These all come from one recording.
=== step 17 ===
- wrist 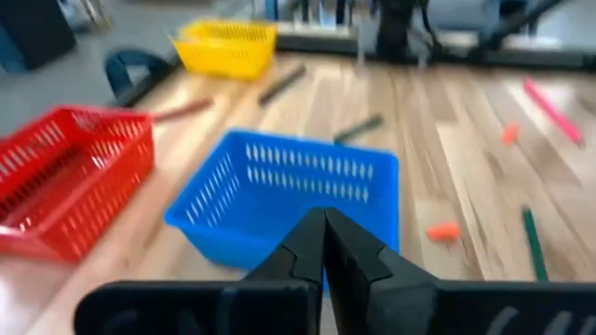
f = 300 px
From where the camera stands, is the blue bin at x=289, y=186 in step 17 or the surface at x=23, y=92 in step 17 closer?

blue bin at x=289, y=186 in step 17

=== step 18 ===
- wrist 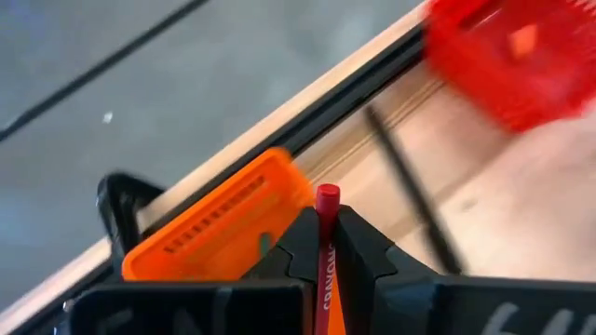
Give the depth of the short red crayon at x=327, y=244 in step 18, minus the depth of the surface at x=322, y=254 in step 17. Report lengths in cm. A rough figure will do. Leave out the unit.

2

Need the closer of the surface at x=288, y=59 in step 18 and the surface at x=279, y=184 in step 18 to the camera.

surface at x=279, y=184 in step 18

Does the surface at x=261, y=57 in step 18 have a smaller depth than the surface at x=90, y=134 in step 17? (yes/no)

no

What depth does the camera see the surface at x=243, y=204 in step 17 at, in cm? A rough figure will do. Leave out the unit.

28

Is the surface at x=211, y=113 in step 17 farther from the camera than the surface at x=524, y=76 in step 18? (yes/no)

yes

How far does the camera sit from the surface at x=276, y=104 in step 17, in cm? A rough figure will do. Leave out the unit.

43

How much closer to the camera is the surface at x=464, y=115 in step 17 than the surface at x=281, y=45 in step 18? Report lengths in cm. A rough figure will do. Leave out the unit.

78

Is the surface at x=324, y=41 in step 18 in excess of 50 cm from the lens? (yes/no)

yes

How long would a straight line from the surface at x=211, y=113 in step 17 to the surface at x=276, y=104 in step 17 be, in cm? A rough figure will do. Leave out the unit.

9

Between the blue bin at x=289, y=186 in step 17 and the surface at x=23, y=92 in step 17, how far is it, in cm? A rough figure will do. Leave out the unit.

283

